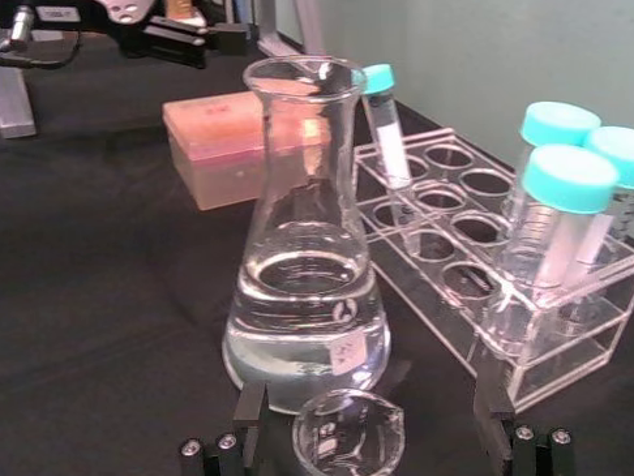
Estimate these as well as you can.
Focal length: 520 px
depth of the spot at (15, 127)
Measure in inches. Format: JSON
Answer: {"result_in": 18.2}
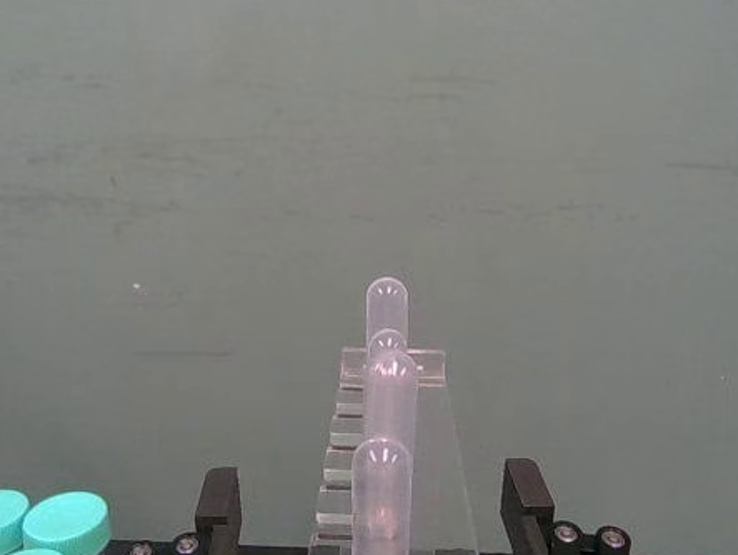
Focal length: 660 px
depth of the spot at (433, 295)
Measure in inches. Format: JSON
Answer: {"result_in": 29.6}
